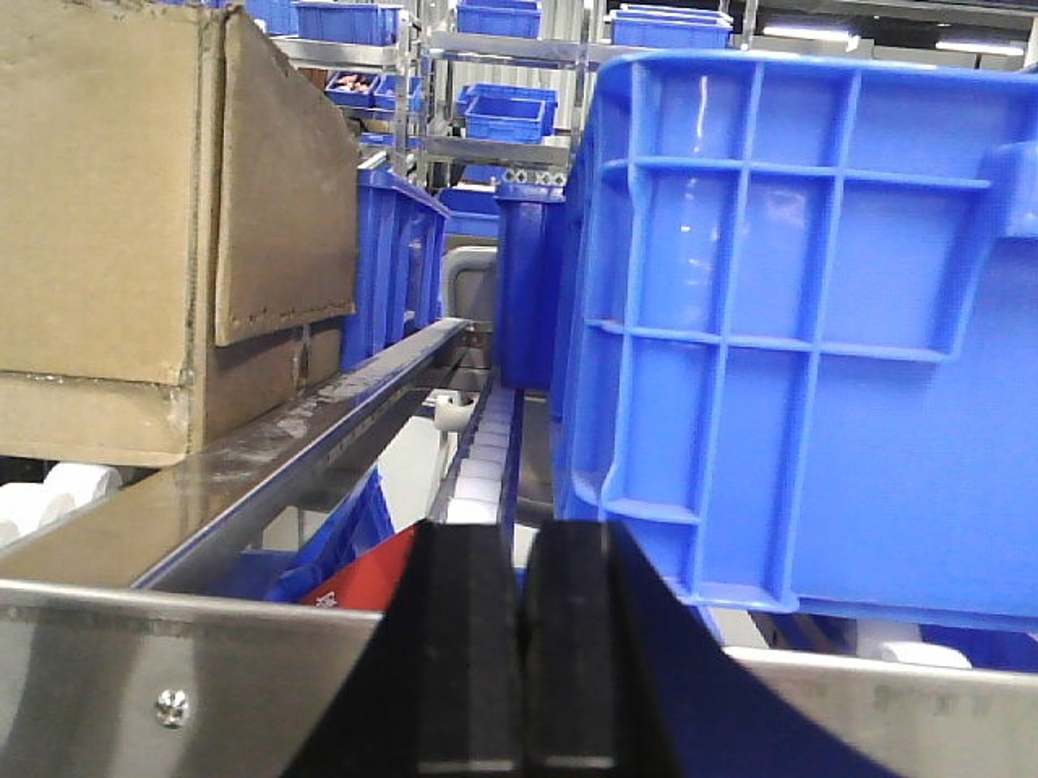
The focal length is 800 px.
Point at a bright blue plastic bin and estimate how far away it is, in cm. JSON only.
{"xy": [793, 324], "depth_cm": 25.1}
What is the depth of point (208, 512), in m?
0.272
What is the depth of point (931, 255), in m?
0.247
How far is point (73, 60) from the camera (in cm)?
31.5
